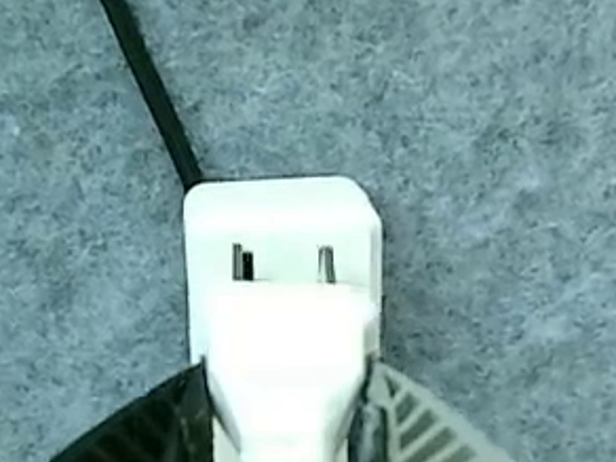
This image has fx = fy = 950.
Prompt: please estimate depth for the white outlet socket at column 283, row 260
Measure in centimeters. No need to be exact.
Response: Close to 15 cm.

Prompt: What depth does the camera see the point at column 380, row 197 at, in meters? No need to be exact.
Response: Depth: 0.16 m.

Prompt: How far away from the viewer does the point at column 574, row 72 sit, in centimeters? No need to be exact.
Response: It's roughly 16 cm from the lens.

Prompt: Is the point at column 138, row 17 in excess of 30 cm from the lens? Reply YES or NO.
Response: NO

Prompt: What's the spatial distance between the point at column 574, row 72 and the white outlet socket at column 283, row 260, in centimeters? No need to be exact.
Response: ~6 cm

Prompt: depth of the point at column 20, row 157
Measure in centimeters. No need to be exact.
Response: Depth: 17 cm.

